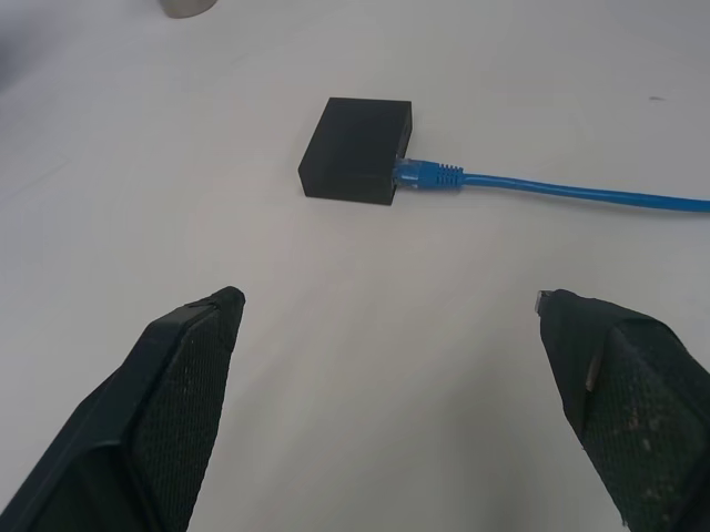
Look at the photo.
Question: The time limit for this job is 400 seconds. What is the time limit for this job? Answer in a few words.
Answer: 400 seconds

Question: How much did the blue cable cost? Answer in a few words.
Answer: Can't tell from the photo.

Question: Give an estimate of the distance between the spot at pixel 643,469 and the box at pixel 357,149. Roughly is fine.
Answer: about 17cm

Question: camera to the spot at pixel 643,469 distance pls
Roughly is fine.
Answer: about 6cm

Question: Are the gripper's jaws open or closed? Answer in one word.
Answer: Open

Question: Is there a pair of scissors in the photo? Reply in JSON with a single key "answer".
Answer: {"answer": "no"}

Question: Are the camera and the box at pixel 357,149 more than 10cm apart? Answer yes or no.
Answer: yes

